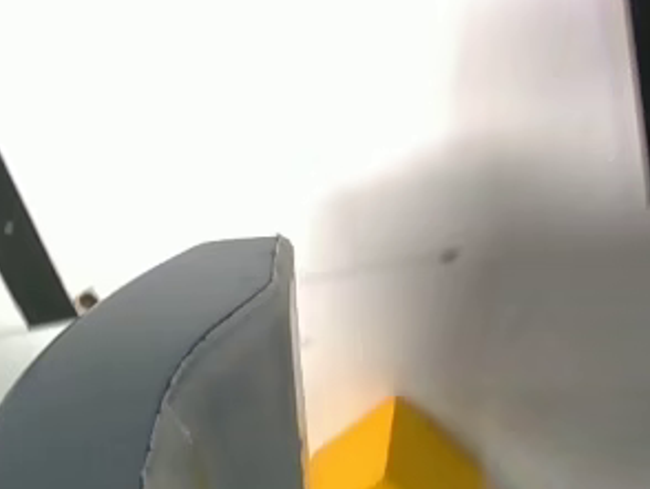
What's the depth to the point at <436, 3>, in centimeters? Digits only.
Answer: 21.3
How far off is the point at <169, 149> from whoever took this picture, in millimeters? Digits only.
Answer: 239
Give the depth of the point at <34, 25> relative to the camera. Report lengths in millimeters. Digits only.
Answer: 230
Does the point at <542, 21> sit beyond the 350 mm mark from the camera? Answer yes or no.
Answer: No.
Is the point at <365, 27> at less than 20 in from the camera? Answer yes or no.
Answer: Yes.
